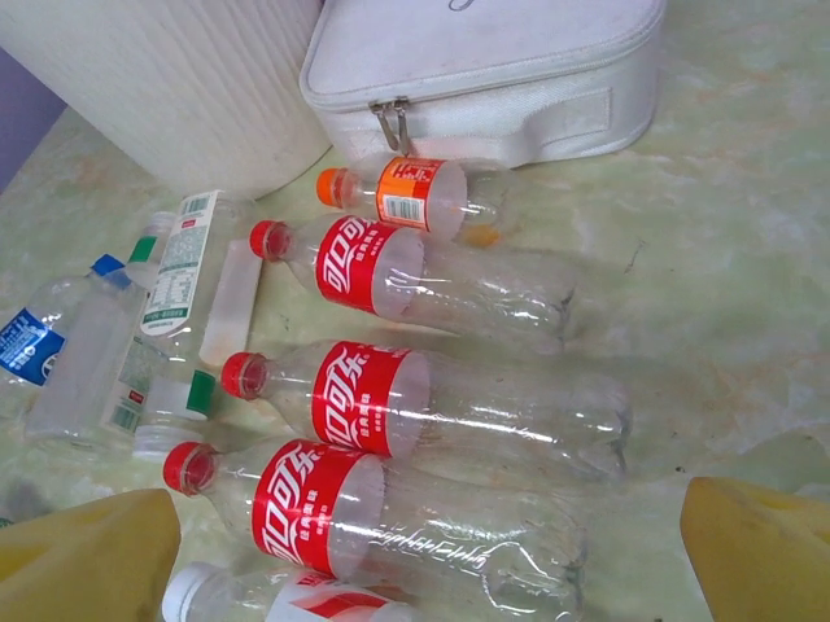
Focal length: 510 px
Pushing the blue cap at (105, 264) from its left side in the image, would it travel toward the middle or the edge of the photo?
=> the middle
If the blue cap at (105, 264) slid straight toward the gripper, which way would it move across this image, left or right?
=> right
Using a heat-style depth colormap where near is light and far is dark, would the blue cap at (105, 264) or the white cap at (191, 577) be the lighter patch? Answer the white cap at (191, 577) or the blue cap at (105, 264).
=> the white cap
